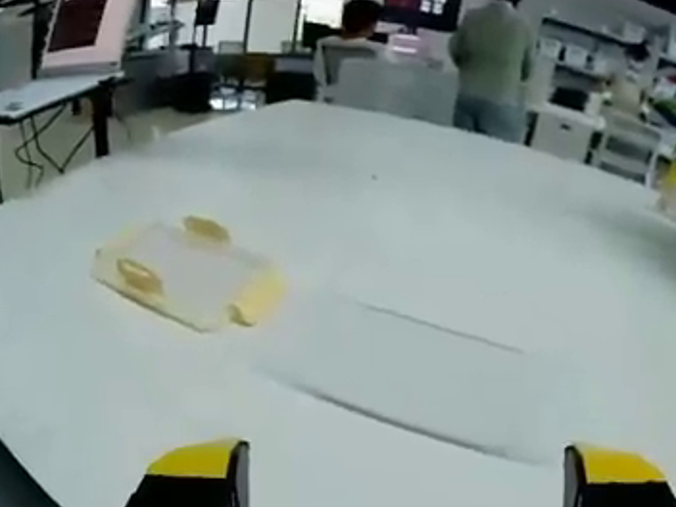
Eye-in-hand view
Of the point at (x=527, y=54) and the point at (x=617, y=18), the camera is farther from the point at (x=617, y=18).
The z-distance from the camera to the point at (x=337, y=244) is 0.438 m.
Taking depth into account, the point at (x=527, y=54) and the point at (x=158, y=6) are 5.345 m apart.
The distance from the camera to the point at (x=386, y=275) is 0.394 m.
